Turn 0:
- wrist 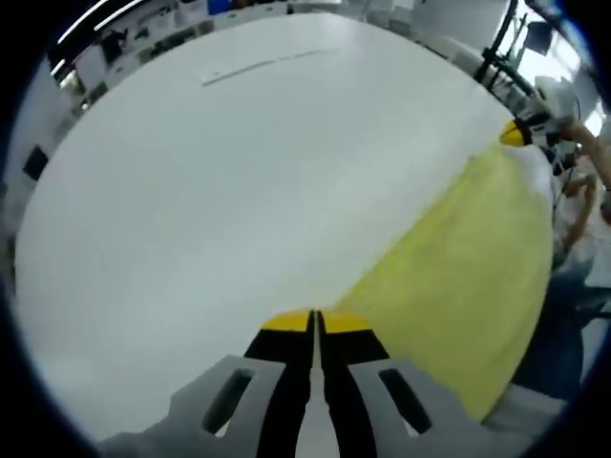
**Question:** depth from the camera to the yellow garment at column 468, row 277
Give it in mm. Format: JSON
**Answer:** {"value_mm": 132}

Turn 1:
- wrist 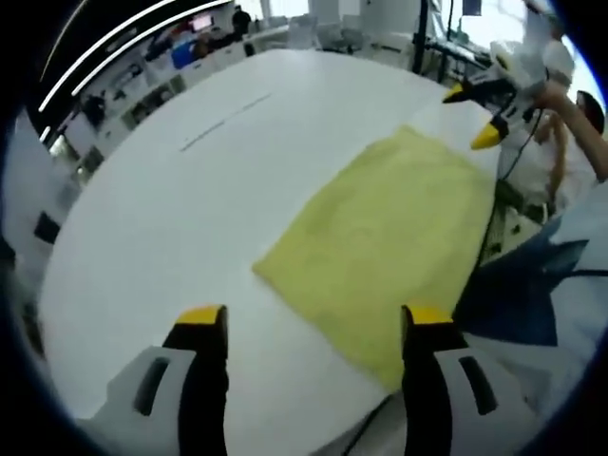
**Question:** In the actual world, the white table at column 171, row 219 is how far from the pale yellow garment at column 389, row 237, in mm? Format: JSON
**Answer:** {"value_mm": 332}

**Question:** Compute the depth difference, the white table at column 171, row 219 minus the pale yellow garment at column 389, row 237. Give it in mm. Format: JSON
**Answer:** {"value_mm": 60}

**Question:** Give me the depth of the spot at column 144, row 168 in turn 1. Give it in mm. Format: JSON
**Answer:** {"value_mm": 380}

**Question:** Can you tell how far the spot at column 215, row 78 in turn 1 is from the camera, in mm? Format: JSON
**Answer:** {"value_mm": 671}

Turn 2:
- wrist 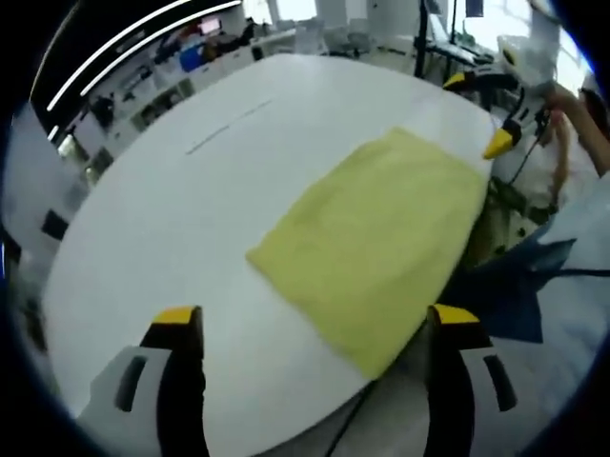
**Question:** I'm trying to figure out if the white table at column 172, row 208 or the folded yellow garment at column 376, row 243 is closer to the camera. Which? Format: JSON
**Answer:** {"value": "folded yellow garment"}

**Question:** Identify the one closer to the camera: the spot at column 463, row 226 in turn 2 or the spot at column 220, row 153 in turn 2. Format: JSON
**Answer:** {"value": "spot at column 463, row 226 in turn 2"}

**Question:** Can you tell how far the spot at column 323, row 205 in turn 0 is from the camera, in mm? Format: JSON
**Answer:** {"value_mm": 159}

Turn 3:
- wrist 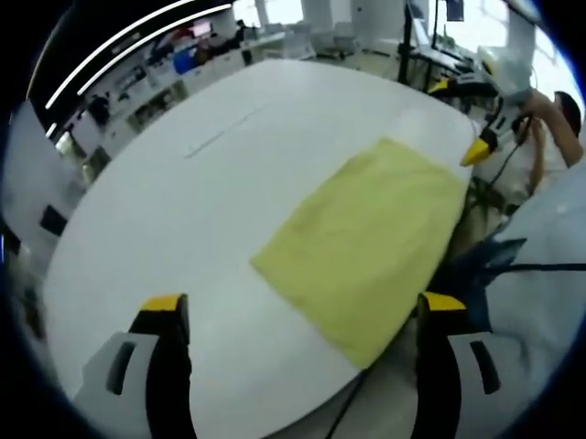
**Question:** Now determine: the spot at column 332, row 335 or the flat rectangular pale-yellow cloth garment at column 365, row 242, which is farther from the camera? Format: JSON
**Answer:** {"value": "flat rectangular pale-yellow cloth garment at column 365, row 242"}

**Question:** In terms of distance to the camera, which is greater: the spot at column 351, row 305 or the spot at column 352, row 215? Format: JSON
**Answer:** {"value": "spot at column 352, row 215"}

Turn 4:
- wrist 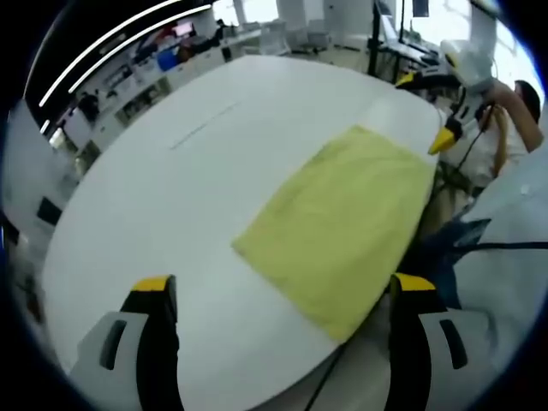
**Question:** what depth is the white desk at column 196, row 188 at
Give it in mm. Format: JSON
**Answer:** {"value_mm": 341}

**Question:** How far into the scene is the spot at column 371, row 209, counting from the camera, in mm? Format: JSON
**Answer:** {"value_mm": 260}

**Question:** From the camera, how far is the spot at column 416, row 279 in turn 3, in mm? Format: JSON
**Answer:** {"value_mm": 215}

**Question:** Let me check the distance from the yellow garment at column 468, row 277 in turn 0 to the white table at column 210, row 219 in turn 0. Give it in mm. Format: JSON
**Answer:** {"value_mm": 222}

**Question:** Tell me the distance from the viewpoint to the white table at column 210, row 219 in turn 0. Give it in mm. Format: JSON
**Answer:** {"value_mm": 150}

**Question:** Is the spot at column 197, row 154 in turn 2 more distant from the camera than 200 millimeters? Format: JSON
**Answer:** {"value": true}

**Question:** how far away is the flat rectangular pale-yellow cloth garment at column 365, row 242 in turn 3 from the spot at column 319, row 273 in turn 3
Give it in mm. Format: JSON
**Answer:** {"value_mm": 76}

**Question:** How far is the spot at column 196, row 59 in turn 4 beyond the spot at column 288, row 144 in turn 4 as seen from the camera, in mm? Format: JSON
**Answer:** {"value_mm": 1172}

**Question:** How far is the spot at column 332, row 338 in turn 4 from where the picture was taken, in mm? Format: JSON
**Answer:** {"value_mm": 180}

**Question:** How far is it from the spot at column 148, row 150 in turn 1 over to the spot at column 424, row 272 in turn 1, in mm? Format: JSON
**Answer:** {"value_mm": 710}

